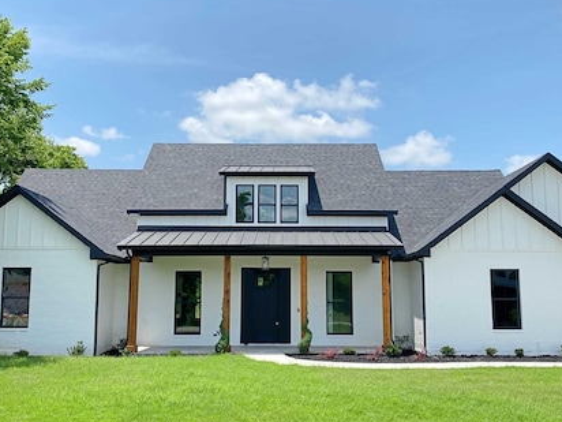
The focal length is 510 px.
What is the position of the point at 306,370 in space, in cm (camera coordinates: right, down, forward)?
(58, 361, 1159)

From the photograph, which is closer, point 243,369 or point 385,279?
point 243,369

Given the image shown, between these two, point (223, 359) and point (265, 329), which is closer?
point (223, 359)

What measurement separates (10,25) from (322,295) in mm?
13539

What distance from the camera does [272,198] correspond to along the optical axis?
17922mm

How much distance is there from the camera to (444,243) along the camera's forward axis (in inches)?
601

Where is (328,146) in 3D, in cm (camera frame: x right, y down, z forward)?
(201, -272, 2170)

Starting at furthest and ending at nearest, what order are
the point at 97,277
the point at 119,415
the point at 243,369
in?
the point at 97,277
the point at 243,369
the point at 119,415

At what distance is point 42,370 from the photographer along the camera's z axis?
11.5 meters

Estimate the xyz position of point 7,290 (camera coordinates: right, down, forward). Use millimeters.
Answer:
(-8271, 2394, 15534)

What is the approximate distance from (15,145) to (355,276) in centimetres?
1217

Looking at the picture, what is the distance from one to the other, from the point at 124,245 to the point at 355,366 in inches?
303

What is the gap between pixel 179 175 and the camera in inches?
768

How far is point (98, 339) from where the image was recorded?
15.6m

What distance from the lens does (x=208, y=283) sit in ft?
56.5

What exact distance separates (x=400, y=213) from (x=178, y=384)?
38.5 ft

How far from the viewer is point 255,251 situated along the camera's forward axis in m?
15.6

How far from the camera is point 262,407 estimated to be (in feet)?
27.5

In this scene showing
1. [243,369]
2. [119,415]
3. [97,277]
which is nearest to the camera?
[119,415]

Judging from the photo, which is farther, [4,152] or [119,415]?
[4,152]

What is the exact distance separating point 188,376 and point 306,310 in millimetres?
5629

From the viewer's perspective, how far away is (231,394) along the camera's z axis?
904 centimetres

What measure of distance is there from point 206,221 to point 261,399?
9497 mm
